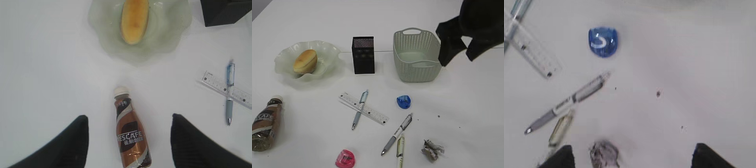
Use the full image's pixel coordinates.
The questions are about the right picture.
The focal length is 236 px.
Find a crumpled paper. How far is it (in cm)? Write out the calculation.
Pixel: (604, 155)
Opposite edges: (602, 139), (605, 167)
Apparent span = sqrt((605 - 602)^2 + (167 - 139)^2) = 28 px
Real span: about 3.9 cm
Distance = focal length * real span / apparent span = 236 * 3.9 / 28 = 32.9 cm
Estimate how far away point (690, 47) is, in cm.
32.1
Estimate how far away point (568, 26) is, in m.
0.328
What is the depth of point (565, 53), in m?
0.332
